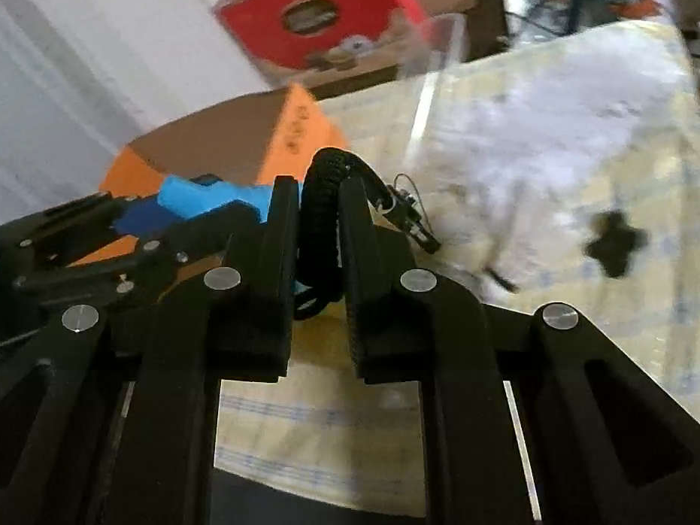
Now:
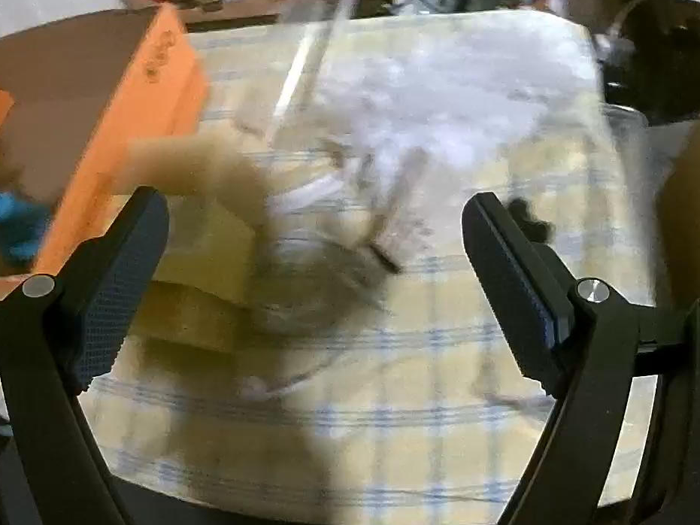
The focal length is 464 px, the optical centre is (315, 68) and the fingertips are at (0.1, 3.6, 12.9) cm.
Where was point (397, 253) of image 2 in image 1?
[511, 273]
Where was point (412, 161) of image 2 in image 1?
[518, 191]
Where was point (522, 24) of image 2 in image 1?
[604, 44]
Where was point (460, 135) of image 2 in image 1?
[559, 160]
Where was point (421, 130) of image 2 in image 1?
[523, 162]
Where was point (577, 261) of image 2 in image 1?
[674, 259]
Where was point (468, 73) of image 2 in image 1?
[558, 102]
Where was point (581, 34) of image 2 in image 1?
[672, 34]
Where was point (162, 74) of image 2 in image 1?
[302, 145]
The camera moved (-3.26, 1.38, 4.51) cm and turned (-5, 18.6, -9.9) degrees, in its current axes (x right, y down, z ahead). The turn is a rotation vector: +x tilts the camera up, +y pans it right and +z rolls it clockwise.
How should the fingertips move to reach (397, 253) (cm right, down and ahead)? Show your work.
In image 1: (511, 273)
Lens distortion: too large to triangulate
Estimated depth ≈ 23.6 cm
Right of the camera ≈ 4.5 cm
Down from the camera ≈ 10.1 cm
From the fingertips = (right, down, depth) - fingertips = (4.5, 10.1, 23.6) - (0.1, 3.6, 12.9) = (4.4, 6.5, 10.7) cm
If I closed now, would that point be between the fingertips? no
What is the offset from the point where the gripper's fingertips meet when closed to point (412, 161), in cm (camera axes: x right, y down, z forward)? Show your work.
In image 1: (518, 191)
Lens distortion: too large to triangulate
Estimated depth ≈ 25.6 cm
Right of the camera ≈ 5.5 cm
Down from the camera ≈ 5.3 cm
From the fingertips = (right, down, depth) - fingertips = (5.5, 5.3, 25.6) - (0.1, 3.6, 12.9) = (5.4, 1.7, 12.7) cm
If I closed now, would that point be between the fingertips? no
